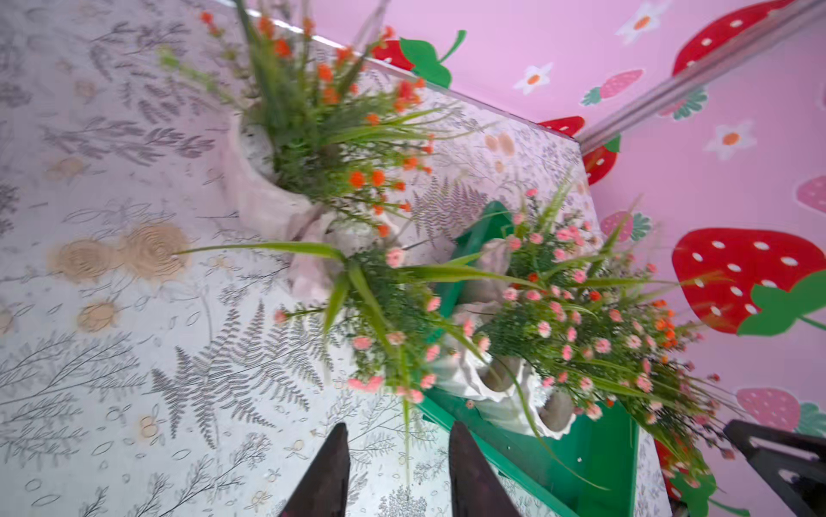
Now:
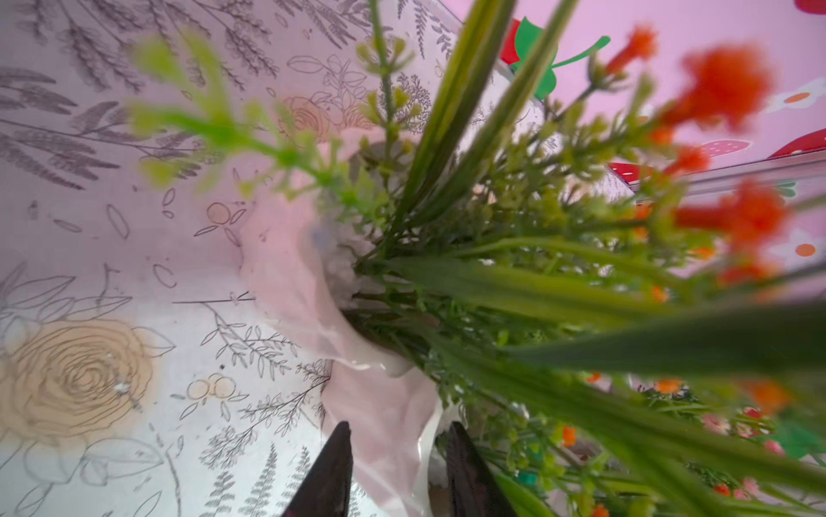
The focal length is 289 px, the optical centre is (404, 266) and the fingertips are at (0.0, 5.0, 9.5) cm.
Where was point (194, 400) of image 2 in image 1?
[211, 266]
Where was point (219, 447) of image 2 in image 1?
[228, 294]
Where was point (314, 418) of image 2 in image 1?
[286, 287]
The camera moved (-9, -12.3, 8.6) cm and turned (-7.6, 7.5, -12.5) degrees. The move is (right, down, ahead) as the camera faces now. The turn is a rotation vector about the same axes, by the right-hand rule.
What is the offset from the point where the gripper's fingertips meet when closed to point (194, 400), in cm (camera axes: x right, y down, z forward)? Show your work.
In image 1: (211, 266)
Lens distortion: small
With the camera's turn undone = (211, 266) rotated by (7.6, -7.5, 12.5) degrees = (156, 174)
Disparity in y = 174 − 400 = -226 px
Pixels from centre = 174 − 266 = -92 px
Depth = (focal length × move down − pixels from centre × move ahead) ÷ disparity = (289 × (-12.3) − (-92) × 8.6) ÷ (-226) = (-3554.7 − (-791.2)) ÷ (-226) = -2763.5 ÷ (-226) = 12.2 cm
Right of the camera ≈ -8.9 cm
Down from the camera ≈ 5.3 cm
From the fingertips = (right, down, depth) − fingertips = (-8.9, 5.3, 12.2) − (0.0, 5.0, 9.5) = (-8.9, 0.3, 2.7) cm
Is that point where the fingertips would close? no
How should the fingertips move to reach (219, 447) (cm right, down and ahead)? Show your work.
In image 1: (228, 294)
Lens distortion: small
With the camera's turn undone = (228, 294) rotated by (7.6, -7.5, 12.5) degrees = (173, 210)
Disparity in y = 210 − 447 = -237 px
Pixels from centre = 210 − 266 = -56 px
Depth = (focal length × move down − pixels from centre × move ahead) ÷ disparity = (289 × (-12.3) − (-56) × 8.6) ÷ (-237) = (-3554.7 − (-481.6)) ÷ (-237) = -3073.1 ÷ (-237) = 13.0 cm
Right of the camera ≈ -8.3 cm
Down from the camera ≈ 7.6 cm
From the fingertips = (right, down, depth) − fingertips = (-8.3, 7.6, 13.0) − (0.0, 5.0, 9.5) = (-8.3, 2.6, 3.5) cm
Is that point where the fingertips would close? no
